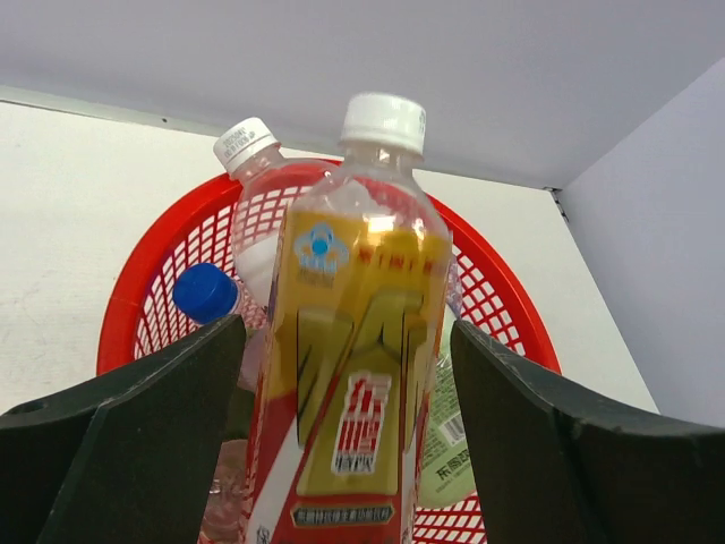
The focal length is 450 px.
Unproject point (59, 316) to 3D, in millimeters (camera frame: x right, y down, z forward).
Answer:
(-251, 33, 368)

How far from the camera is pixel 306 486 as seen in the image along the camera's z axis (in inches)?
4.84

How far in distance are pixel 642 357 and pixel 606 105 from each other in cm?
39.9

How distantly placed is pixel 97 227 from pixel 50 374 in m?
0.14

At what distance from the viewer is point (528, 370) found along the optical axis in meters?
0.10

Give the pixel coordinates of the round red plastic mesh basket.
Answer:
[147,272]

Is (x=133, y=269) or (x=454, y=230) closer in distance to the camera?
(x=133, y=269)

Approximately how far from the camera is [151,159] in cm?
48.3

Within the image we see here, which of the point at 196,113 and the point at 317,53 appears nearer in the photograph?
the point at 317,53

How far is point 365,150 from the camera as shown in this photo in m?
0.14

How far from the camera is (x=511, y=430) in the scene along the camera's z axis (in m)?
0.09

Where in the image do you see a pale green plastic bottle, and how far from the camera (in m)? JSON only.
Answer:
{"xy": [449, 448], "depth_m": 0.225}

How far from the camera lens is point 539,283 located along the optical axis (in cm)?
66.7

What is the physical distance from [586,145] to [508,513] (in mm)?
789

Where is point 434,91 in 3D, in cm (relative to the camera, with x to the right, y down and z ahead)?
(9.7, -24.3, 58.1)

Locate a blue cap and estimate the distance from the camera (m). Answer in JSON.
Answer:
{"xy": [207, 292], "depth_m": 0.221}

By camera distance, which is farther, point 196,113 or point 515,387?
point 196,113

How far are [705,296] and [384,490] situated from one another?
712 millimetres

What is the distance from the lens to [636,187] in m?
0.73

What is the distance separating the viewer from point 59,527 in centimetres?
6.5
